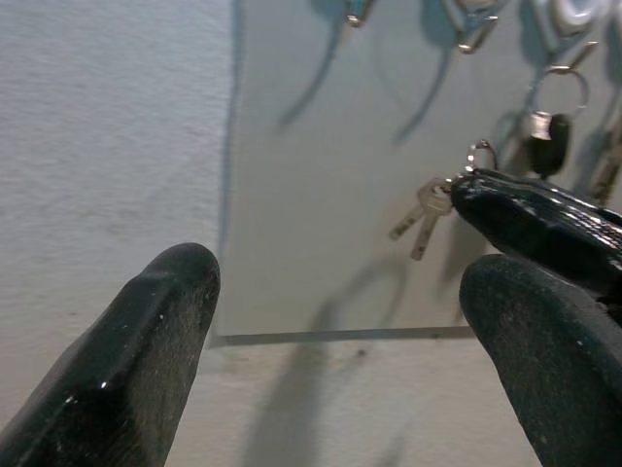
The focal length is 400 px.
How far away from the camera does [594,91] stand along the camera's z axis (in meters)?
0.24

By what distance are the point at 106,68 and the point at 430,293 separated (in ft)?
0.71

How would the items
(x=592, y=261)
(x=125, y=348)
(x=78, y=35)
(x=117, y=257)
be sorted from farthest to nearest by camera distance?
(x=117, y=257), (x=78, y=35), (x=592, y=261), (x=125, y=348)

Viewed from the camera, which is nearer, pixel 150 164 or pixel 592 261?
pixel 592 261

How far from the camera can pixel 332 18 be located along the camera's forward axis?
0.19m

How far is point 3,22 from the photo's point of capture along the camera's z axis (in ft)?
0.50

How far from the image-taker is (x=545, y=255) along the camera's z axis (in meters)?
0.14

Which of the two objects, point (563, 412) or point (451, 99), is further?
point (451, 99)

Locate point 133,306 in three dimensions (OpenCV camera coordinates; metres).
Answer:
(-0.031, 0.013, 0.068)

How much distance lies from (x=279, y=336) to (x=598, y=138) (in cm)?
23.7

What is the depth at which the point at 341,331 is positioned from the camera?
0.807 ft

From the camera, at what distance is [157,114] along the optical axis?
17.9 centimetres

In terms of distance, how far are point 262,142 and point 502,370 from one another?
14.9 cm

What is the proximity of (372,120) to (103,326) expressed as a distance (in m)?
0.17

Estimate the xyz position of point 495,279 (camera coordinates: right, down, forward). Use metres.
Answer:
(0.042, 0.011, 0.090)

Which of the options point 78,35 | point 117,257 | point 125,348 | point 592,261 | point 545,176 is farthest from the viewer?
point 545,176

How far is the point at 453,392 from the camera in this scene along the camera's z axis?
294 millimetres

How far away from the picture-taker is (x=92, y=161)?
0.18 metres

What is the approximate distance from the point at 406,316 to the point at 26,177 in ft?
0.72

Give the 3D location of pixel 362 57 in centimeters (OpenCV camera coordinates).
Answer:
(2.4, -8.7, 19.5)

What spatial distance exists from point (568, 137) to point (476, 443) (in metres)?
0.25

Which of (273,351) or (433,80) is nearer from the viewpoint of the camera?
(433,80)

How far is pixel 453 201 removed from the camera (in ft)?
0.54
